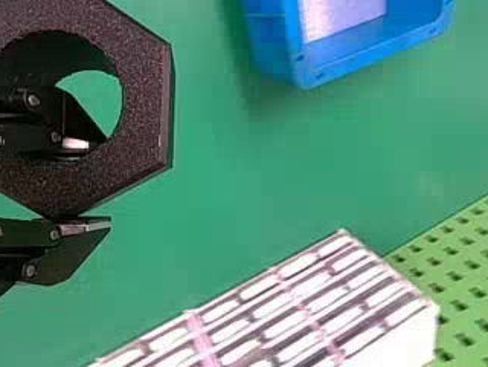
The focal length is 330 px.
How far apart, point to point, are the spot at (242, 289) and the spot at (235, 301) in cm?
2.7
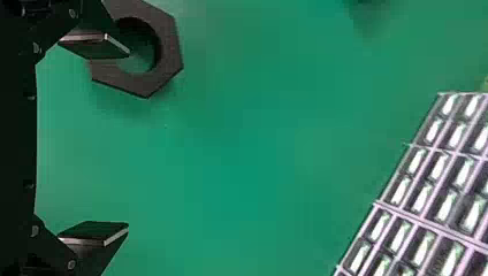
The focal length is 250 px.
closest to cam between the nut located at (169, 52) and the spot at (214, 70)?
nut located at (169, 52)
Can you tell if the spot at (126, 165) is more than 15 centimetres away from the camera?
yes
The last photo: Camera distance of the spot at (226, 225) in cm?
37.9
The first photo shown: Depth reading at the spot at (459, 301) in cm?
62.6
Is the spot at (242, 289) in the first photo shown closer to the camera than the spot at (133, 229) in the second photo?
no
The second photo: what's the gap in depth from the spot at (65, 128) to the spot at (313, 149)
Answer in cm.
18.2
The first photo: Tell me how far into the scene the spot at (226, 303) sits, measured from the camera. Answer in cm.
57.3
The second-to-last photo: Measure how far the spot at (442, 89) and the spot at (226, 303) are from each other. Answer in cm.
55.7
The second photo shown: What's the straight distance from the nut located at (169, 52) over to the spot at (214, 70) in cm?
8.8
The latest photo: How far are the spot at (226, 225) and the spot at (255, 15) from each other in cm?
30.8
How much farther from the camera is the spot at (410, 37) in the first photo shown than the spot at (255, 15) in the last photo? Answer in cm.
5.9
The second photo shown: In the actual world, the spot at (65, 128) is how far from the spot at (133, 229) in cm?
14.5
